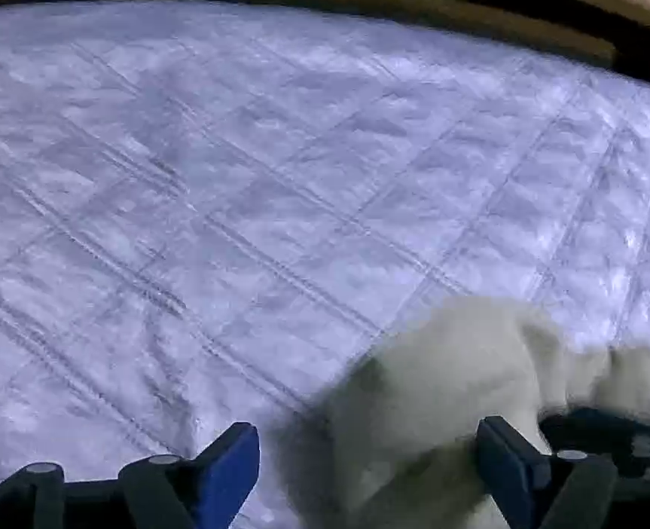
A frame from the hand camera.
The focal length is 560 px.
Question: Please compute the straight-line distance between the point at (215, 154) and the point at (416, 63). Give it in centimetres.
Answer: ~19.7 centimetres

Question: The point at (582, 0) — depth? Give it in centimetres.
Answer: It's roughly 94.1 centimetres from the lens.

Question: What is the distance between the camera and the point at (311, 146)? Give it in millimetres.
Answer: It's 311 millimetres away.

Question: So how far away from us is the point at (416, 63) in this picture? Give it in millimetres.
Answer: 407 millimetres, roughly.

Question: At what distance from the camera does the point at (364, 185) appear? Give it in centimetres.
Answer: 29.7 centimetres from the camera.

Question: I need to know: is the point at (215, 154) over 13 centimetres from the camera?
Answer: Yes

